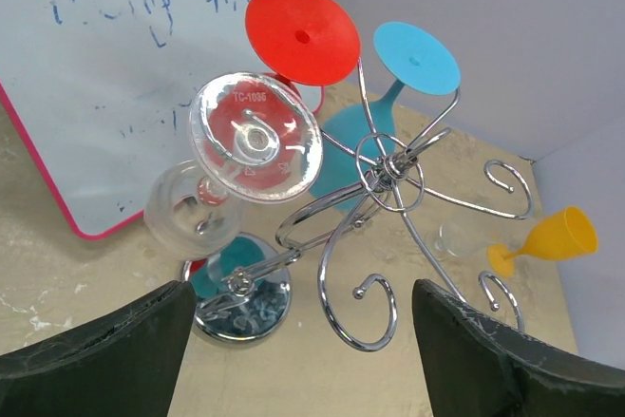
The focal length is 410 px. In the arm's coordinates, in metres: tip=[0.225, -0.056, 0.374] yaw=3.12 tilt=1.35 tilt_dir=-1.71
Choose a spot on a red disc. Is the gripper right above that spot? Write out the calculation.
Red disc: at (301, 29)
Where the gripper would land: (149, 383)
Error right in the picture ≈ 0.006 m
Error up in the picture ≈ 0.177 m
Picture right, in the arm's axes = (cos(yaw), sin(yaw)) = (cos(3.12), sin(3.12)) = (-1.000, 0.022)
Picture up, in the arm's axes = (-sin(yaw), cos(yaw)) = (-0.022, -1.000)
Move = error right × picture right + error up × picture up = 0.006 × (-1.000, 0.022) + 0.177 × (-0.022, -1.000) = (-0.010, -0.177) m
Goal = tip + move = (0.225, -0.056) + (-0.010, -0.177) = (0.215, -0.233) m
Length of the move = √((-0.010)² + (-0.177)²) = 0.177 m
Lined up (within 0.02 m)? 0.177 ≥ 0.02, so no
